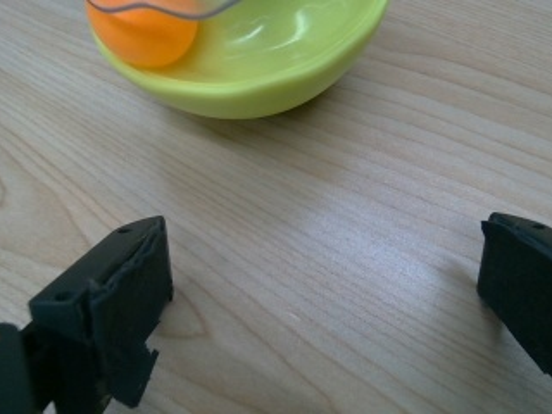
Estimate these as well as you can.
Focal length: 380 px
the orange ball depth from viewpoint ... 89 millimetres.
